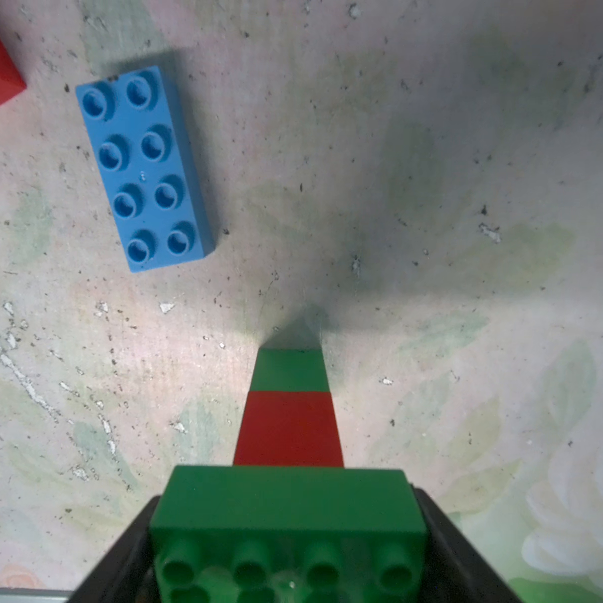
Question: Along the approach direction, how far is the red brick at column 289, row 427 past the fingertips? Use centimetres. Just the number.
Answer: 2.5

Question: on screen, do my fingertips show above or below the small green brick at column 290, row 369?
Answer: below

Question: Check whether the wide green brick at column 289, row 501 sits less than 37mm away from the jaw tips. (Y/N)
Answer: Y

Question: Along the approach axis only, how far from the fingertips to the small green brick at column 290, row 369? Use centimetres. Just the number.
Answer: 6.1

